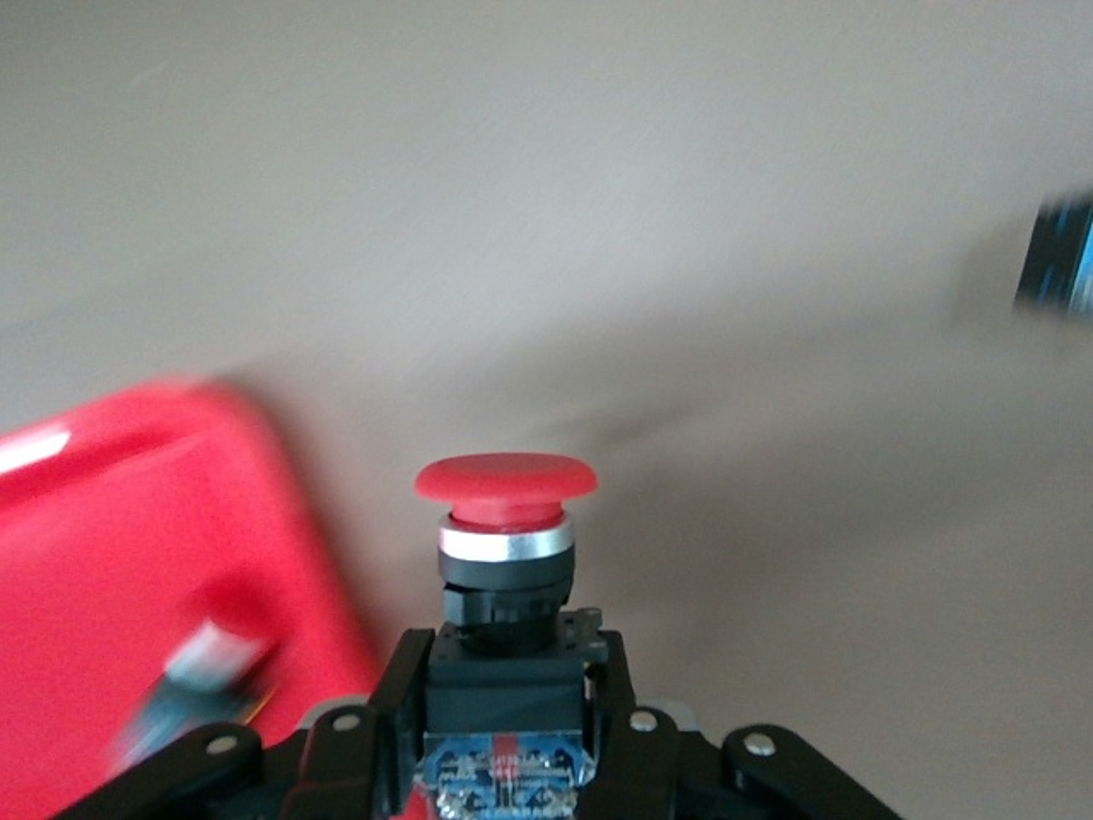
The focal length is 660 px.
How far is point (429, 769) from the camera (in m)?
0.13
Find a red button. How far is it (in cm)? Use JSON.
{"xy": [496, 491], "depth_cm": 13.2}
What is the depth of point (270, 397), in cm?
25.1
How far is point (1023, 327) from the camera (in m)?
0.23
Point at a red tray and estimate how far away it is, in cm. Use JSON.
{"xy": [149, 503], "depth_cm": 26.1}
